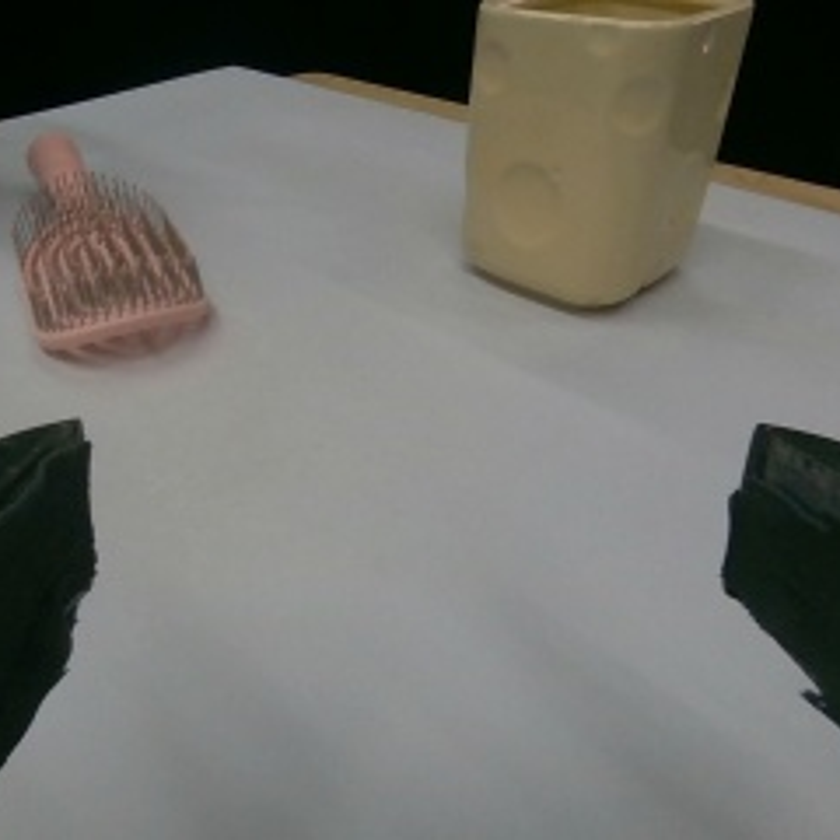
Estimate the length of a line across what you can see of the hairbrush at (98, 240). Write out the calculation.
Real span: about 7.0 cm
Edges: (19, 264), (170, 220)
Span in pixels = sqrt((170 - 19)^2 + (264 - 220)^2) = 157 px
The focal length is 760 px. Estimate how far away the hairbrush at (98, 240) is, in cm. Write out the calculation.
Distance = focal length * real span / span in pixels = 760 * 7.0 / 157 = 33.9 cm
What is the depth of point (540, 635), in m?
0.19
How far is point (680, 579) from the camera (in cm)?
20.0
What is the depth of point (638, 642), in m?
0.18
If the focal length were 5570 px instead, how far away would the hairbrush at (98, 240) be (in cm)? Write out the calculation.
Distance = focal length * real span / span in pixels = 5570 * 7.0 / 157 = 248.3 cm
